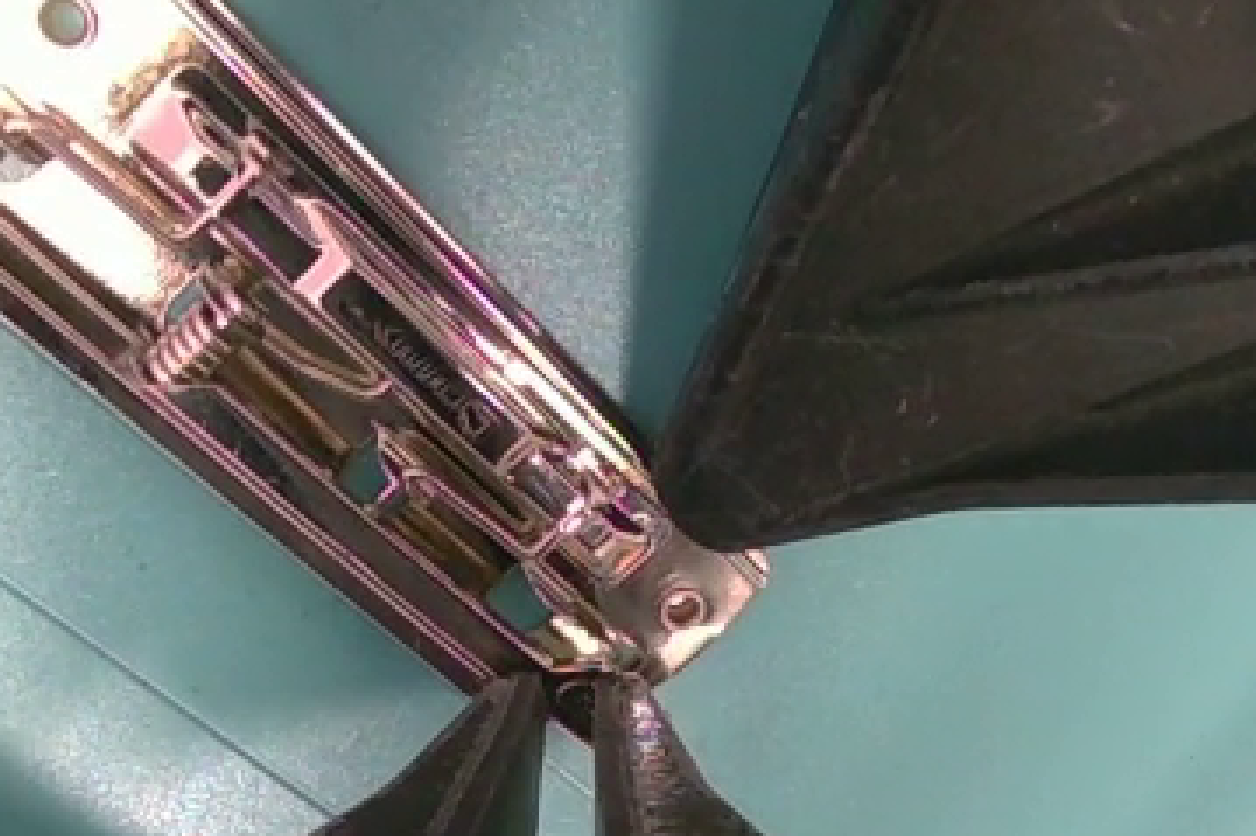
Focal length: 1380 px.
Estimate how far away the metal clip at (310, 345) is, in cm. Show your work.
Physical size ≈ 3.3 cm
Opposite edges: (191, 466), (433, 223)
Size in pixels = √((433 - 191)² + (466 - 223)²) = 343 px
Distance = focal length · physical size / size in pixels = 1380 · 3.3 / 343 = 13.3 cm
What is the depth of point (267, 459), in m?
0.135
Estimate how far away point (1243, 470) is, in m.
0.115
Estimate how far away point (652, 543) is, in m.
0.151
